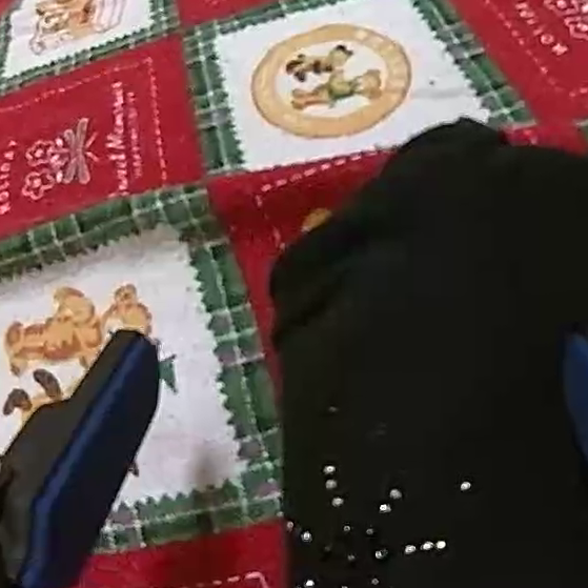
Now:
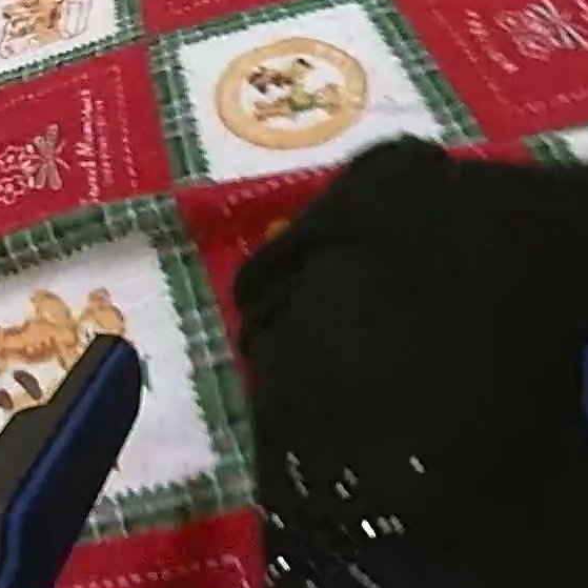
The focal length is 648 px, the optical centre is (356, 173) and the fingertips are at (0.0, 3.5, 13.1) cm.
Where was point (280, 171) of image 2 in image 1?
[318, 159]
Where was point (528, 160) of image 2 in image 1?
[581, 142]
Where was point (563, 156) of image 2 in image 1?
out of view
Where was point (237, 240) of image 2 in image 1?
[270, 231]
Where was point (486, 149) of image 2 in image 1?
[536, 133]
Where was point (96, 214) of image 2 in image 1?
[123, 207]
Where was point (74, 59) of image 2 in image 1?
[106, 52]
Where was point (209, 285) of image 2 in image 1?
[241, 280]
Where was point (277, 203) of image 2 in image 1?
[314, 192]
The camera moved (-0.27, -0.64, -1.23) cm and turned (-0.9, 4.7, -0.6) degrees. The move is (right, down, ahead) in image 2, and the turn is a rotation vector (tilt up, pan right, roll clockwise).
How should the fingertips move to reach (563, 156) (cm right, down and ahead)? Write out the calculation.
In image 1: out of view, so can't triangulate
Depth ≈ 16.8 cm
Right of the camera ≈ 5.6 cm
Down from the camera ≈ -0.5 cm
Offset = (right, down, depth) − fingertips = (5.6, -0.5, 16.8) − (0.0, 3.5, 13.1) = (5.6, -4.0, 3.7) cm
Between the fingers? no
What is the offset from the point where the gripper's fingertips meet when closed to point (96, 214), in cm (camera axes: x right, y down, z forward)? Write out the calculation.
In image 1: (123, 207)
Lens distortion: too large to triangulate
Depth ≈ 17.8 cm
Right of the camera ≈ -7.6 cm
Down from the camera ≈ 1.2 cm
Offset = (right, down, depth) − fingertips = (-7.6, 1.2, 17.8) − (0.0, 3.5, 13.1) = (-7.6, -2.3, 4.7) cm
Between the fingers? no
